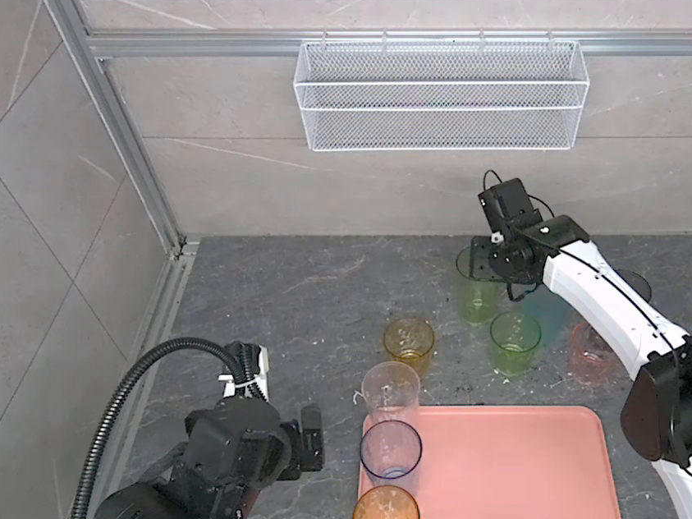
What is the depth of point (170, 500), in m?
0.475
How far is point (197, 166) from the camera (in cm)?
114.0
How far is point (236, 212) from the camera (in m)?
1.225
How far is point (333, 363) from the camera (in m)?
1.045
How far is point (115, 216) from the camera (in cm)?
104.5
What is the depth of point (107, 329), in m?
1.030
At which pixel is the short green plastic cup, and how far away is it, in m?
(514, 338), 1.058 m
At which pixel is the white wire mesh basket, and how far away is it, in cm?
(361, 106), 96.0 cm
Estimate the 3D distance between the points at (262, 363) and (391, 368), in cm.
28.3
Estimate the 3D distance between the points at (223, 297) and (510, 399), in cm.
57.1
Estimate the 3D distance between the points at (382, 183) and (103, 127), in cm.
49.4
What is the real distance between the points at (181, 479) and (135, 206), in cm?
80.9
